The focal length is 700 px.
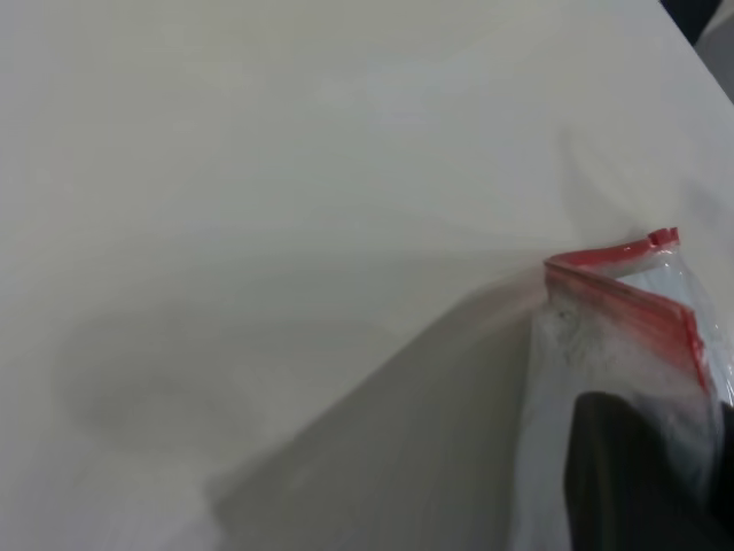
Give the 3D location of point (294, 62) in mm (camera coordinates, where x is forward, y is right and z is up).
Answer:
(262, -30, 82)

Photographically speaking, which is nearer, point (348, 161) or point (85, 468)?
point (85, 468)

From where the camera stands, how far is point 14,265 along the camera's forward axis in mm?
168

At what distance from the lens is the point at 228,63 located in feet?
0.783

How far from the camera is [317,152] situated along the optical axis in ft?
0.809

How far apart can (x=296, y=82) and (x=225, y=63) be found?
29 mm

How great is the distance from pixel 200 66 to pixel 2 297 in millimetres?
104

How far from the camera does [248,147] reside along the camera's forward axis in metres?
0.228

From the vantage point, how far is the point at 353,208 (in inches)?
9.67

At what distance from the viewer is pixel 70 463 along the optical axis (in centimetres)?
15.3

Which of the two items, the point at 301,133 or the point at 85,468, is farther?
the point at 301,133

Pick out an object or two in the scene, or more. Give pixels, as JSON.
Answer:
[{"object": "red zipper", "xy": [625, 293]}]

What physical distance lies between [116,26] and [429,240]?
0.416 ft

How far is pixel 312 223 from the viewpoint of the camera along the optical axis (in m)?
0.231

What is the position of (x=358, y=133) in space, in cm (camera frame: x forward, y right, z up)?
(26.6, -0.6, 5.7)

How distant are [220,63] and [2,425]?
138 millimetres

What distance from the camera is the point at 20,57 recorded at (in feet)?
0.641
